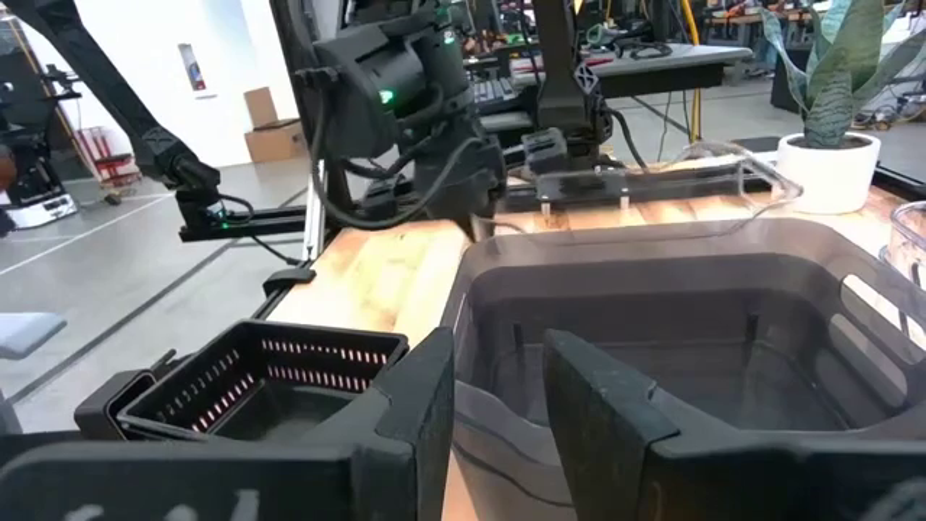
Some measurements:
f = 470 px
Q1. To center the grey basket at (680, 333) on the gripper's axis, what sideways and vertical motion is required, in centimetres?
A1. 13 right, 9 down

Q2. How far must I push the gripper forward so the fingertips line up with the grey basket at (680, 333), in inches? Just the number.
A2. 6

